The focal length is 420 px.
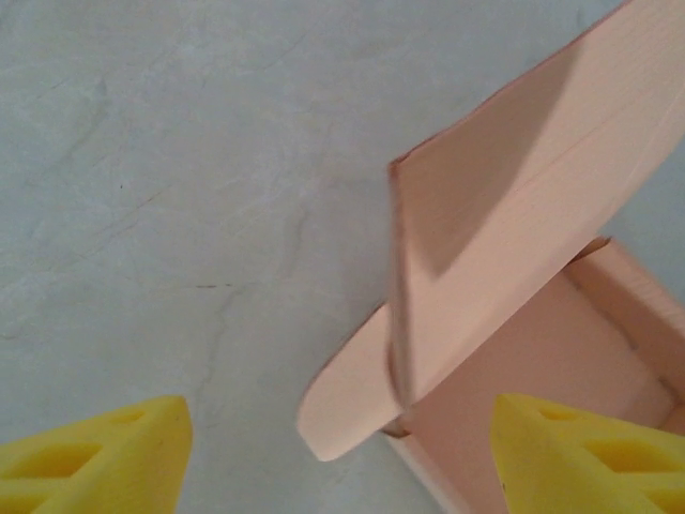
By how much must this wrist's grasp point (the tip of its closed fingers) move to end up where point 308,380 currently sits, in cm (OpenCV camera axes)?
(-1.5, 2.7, 12.0)

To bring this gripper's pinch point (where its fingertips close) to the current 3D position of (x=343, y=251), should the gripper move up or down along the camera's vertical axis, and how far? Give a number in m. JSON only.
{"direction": "up", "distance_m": 0.039}

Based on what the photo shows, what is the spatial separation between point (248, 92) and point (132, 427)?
0.227m

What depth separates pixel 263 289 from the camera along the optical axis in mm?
222

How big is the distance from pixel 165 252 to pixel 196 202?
0.032 metres

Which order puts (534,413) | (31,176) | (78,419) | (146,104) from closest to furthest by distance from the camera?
(534,413) → (78,419) → (31,176) → (146,104)

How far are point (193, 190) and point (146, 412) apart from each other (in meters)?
0.172

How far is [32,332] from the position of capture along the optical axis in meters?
0.199

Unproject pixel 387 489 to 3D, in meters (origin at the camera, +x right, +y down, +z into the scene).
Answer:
(0.025, 0.112, 0.202)

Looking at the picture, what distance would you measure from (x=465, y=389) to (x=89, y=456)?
0.629 feet

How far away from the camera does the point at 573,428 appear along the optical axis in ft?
0.237

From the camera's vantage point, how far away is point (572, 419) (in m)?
0.076

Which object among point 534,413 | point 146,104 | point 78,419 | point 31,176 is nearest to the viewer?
point 534,413

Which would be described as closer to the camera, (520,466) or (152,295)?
(520,466)

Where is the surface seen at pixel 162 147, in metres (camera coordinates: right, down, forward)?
(-0.099, -0.063, 0.238)

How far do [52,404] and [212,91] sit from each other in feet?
0.617

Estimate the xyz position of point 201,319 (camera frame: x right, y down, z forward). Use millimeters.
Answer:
(-68, 31, 213)

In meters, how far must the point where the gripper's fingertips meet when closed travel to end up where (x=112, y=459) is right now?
0.046

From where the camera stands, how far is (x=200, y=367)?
0.206 m

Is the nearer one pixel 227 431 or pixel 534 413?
pixel 534 413

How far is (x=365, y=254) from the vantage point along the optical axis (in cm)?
23.7

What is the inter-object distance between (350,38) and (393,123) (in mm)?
71

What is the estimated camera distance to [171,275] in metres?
0.217

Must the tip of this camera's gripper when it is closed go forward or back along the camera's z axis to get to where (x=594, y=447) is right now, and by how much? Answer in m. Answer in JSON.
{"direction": "back", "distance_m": 0.024}

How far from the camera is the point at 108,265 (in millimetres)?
214

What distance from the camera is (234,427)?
200 mm

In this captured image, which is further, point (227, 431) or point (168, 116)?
point (168, 116)
